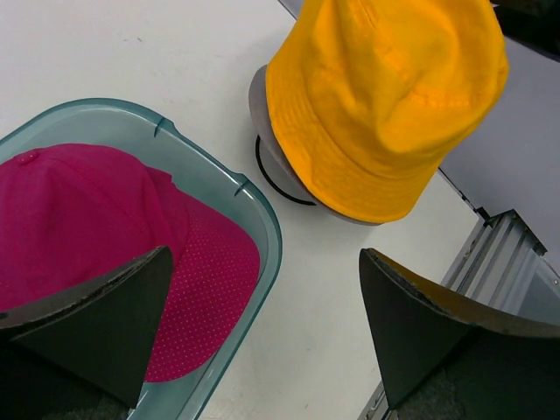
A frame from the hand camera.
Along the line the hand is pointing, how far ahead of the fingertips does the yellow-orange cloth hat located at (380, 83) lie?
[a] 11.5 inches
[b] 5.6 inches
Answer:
b
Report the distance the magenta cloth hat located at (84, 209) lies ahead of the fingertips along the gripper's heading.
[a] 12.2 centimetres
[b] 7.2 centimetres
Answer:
b
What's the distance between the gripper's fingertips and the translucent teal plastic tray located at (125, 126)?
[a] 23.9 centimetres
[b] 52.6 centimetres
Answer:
a
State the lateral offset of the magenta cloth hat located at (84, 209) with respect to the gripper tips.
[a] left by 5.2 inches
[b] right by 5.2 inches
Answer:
a
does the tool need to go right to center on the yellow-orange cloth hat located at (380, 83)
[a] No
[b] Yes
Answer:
b
